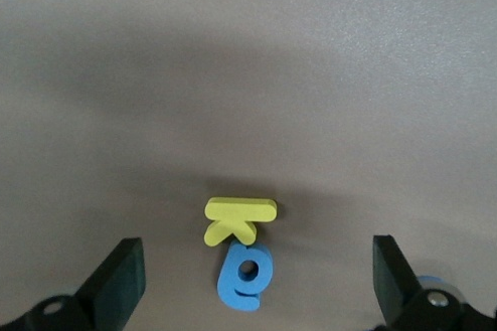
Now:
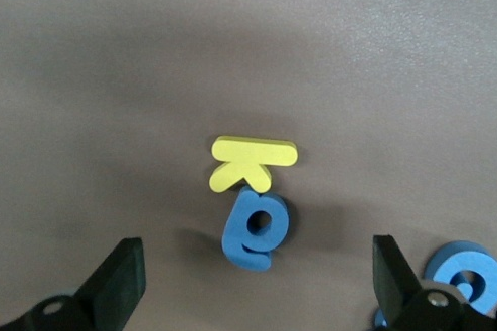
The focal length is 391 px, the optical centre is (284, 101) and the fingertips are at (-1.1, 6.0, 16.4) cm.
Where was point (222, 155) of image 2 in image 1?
[213, 215]
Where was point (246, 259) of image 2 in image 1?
[239, 301]
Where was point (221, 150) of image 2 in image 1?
[212, 211]
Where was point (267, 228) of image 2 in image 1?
[255, 274]
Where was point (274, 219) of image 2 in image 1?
[260, 267]
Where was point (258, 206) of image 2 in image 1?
[246, 256]
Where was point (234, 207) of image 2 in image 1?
[226, 259]
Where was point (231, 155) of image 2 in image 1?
[221, 215]
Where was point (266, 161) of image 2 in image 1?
[250, 218]
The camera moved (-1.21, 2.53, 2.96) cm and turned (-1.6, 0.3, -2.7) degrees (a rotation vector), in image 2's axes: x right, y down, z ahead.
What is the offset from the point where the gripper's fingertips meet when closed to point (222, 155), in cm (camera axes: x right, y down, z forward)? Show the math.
Same point in image 1: (213, 215)
Lens distortion: small
Corrected for the turn = (213, 215) rotated by (1.6, -0.3, 2.7) degrees = (206, 200)
Disparity in y = 200 - 155 = 45 px
Pixels from centre = 200 - 101 = 99 px
Depth = (focal length * move down - pixels from centre * move ahead) / disparity = (391 * 2.53 - 99 * 2.96) / 45 = (989.23 - 293.04) / 45 = 696.19 / 45 = 15.5 cm
Right of the camera = (x - centre x) * depth / focal length = (222 - 284) * 15.5 / 391 = -2.5 cm
Down from the camera = (y - centre y) * depth / focal length = (155 - 101) * 15.5 / 391 = 2.1 cm
From the fingertips = (right, down, depth) - fingertips = (-2.5, 2.1, 15.5) - (-1.1, 6.0, 16.4) = (-1.4, -3.9, -0.9) cm
Between the fingers? no
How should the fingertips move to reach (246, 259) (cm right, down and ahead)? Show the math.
Same point in image 1: (239, 301)
Lens distortion: small
Corrected for the turn = (239, 301) rotated by (1.6, -0.3, 2.7) degrees = (229, 285)
Disparity in y = 285 - 259 = 26 px
Pixels from centre = 285 - 101 = 184 px
Depth = (focal length * move down - pixels from centre * move ahead) / disparity = (391 * 2.53 - 184 * 2.96) / 26 = (989.23 - 544.64) / 26 = 444.59 / 26 = 17.1 cm
Right of the camera = (x - centre x) * depth / focal length = (246 - 284) * 17.1 / 391 = -1.7 cm
Down from the camera = (y - centre y) * depth / focal length = (259 - 101) * 17.1 / 391 = 6.9 cm
From the fingertips = (right, down, depth) - fingertips = (-1.7, 6.9, 17.1) - (-1.1, 6.0, 16.4) = (-0.6, 0.9, 0.7) cm
Between the fingers? maybe
